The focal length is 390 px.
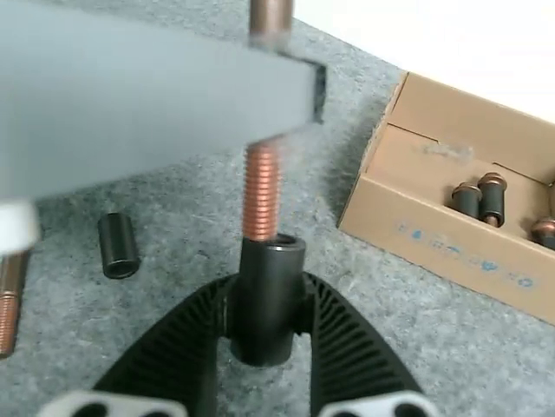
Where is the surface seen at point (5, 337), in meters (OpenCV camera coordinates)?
(-0.128, 0.058, 0.177)

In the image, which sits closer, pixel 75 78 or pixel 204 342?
pixel 75 78

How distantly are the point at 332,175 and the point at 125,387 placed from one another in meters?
0.25

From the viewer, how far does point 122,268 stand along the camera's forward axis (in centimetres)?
21.0

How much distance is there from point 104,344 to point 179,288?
0.145 feet

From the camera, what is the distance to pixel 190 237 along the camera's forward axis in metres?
0.24

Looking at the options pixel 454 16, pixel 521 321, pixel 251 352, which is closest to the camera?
pixel 251 352

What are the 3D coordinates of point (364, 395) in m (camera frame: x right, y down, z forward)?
(0.015, 0.037, 0.078)

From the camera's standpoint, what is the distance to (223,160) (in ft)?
0.96

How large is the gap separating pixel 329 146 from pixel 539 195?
0.18 meters

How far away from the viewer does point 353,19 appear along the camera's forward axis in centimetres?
45.2

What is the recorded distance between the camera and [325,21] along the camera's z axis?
18.61 inches

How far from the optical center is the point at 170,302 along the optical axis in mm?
209

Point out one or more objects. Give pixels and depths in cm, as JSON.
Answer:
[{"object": "sleeve", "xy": [267, 278], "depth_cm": 10.9}]

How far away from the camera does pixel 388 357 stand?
8.7 cm

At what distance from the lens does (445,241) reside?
23.1 centimetres

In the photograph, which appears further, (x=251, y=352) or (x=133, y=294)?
(x=133, y=294)

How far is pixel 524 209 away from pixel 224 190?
0.24 m
